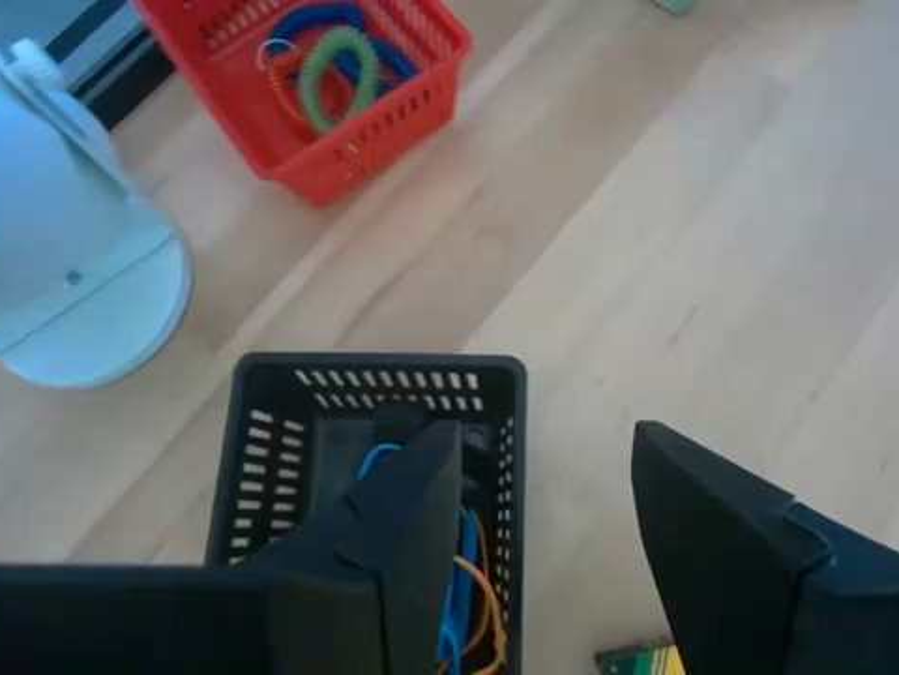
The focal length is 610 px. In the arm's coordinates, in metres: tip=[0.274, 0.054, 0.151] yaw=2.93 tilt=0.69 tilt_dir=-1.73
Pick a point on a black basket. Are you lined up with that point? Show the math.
Black basket: pixel (261, 471)
Where the gripper would land, going straight down: (531, 512)
Error right in the picture ~ -0.108 m
Error up in the picture ~ 0.014 m
Picture right, in the arm's axes = (cos(yaw), sin(yaw)) = (cos(2.93), sin(2.93)) = (-0.978, 0.210)
Picture up, in the arm's axes = (-sin(yaw), cos(yaw)) = (-0.210, -0.978)
Move = error right * picture right + error up * picture up = -0.108 * (-0.978, 0.210) + 0.014 * (-0.210, -0.978) = (0.103, -0.036) m
Target = tip + move = (0.274, 0.054) + (0.103, -0.036) = (0.377, 0.018) m
Distance to move = sqrt(0.103**2 + (-0.036)**2) = 0.109 m
Lined up (within 0.02 m)? 0.109 >= 0.02, so no
